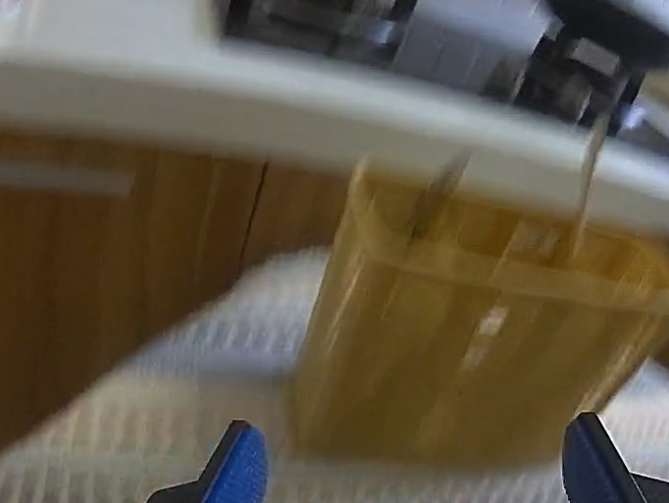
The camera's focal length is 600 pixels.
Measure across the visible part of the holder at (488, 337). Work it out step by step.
True span ≈ 15.6 cm
Opposite edges: (457, 470), (531, 210)
Apparent span = √((531 - 457)² + (470 - 210)²) = 270 px
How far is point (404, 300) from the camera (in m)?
0.251
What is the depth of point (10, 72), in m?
0.316
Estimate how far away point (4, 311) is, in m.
0.442
